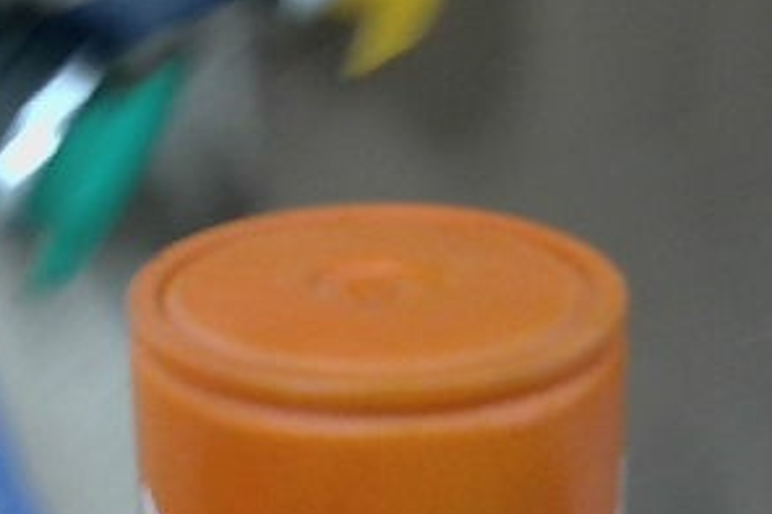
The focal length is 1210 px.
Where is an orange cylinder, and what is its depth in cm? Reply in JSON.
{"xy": [371, 494], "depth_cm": 9.4}
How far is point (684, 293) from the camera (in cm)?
21.5
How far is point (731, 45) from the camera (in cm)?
20.6
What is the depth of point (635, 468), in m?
0.22
